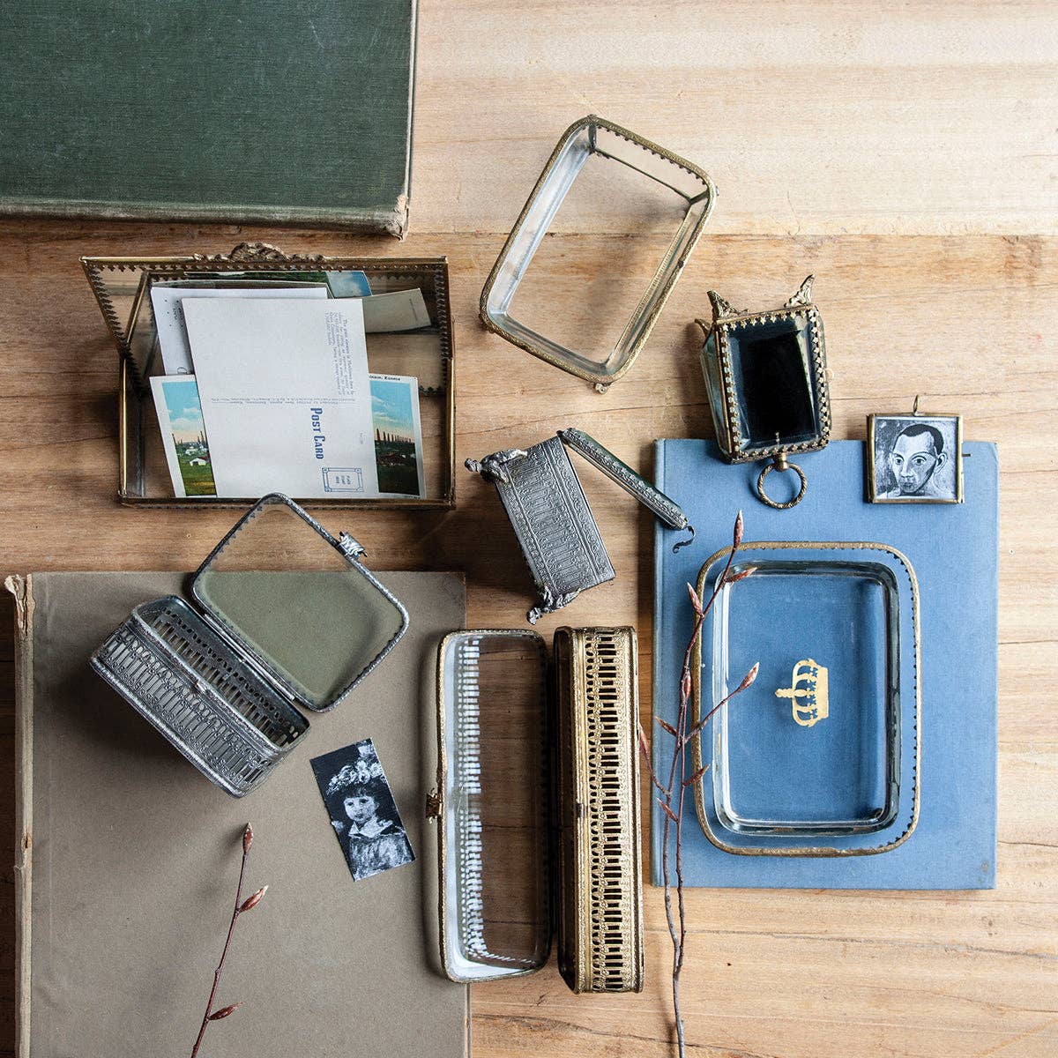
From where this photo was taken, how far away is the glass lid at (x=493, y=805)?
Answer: approximately 64.8cm
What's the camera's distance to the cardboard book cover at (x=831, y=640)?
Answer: approximately 66.5cm
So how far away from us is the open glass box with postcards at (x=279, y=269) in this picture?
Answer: approximately 60.3cm
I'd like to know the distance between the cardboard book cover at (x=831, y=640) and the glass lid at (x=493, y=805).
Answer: approximately 19.4cm
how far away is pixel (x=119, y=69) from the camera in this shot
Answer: approximately 65.0cm
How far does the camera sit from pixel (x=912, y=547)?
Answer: approximately 66.3cm
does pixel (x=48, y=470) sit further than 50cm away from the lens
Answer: yes
